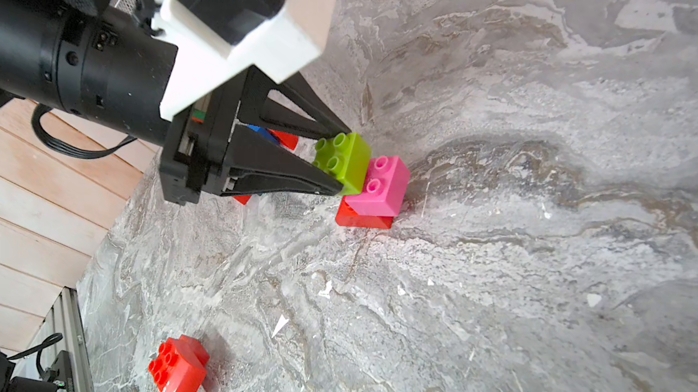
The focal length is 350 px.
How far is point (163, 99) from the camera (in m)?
0.163
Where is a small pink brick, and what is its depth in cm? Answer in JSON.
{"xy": [388, 175], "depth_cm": 22.0}
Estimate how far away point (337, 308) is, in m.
0.253
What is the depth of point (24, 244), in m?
0.655
